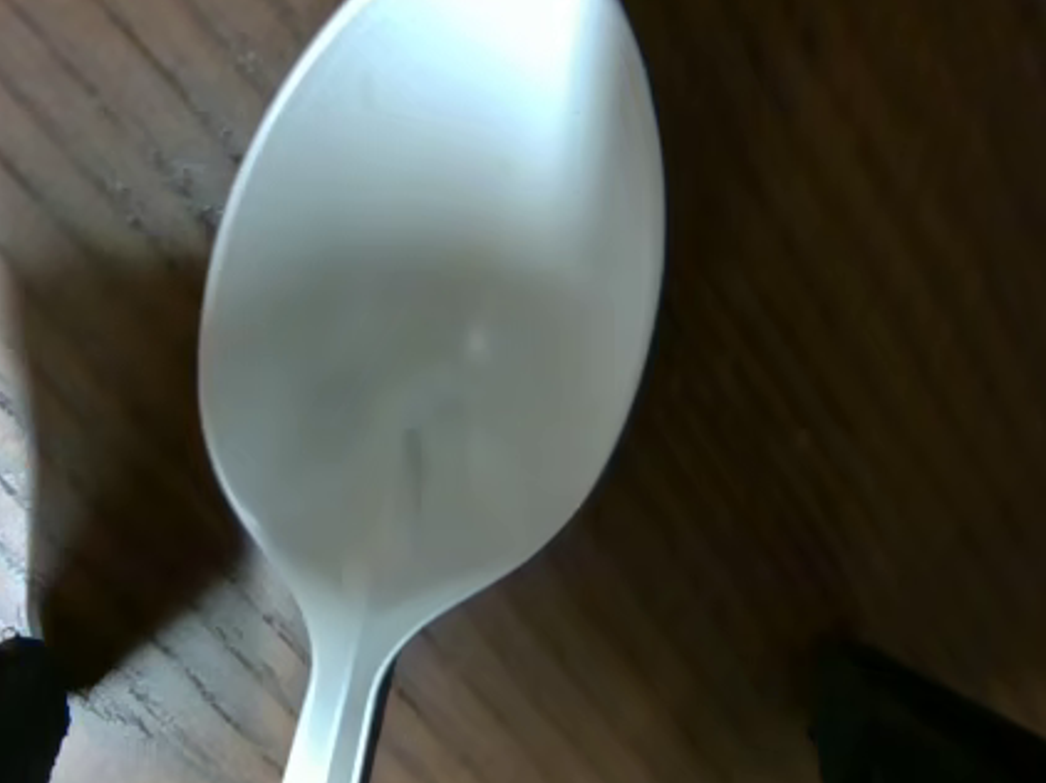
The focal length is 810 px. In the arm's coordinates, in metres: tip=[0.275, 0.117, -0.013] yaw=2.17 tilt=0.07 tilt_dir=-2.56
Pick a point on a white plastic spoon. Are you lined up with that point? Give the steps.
White plastic spoon: pixel (435, 273)
Spot straight below the gripper: (419, 678)
Gap right in the picture ≈ 0.001 m
Gap up in the picture ≈ 0.051 m
Picture right, in the arm's axes = (cos(yaw), sin(yaw)) = (cos(2.17), sin(2.17)) = (-0.564, 0.826)
Picture up, in the arm's axes = (-sin(yaw), cos(yaw)) = (-0.826, -0.564)
Move = gap right * picture right + gap up * picture up = 0.001 * (-0.564, 0.826) + 0.051 * (-0.826, -0.564) = (-0.043, -0.028) m
Goal = tip + move = (0.275, 0.117) + (-0.043, -0.028) = (0.232, 0.089) m
Length of the move = sqrt((-0.043)^2 + (-0.028)^2) = 0.051 m
Lined up (within 0.02 m)? 0.051 >= 0.02, so no
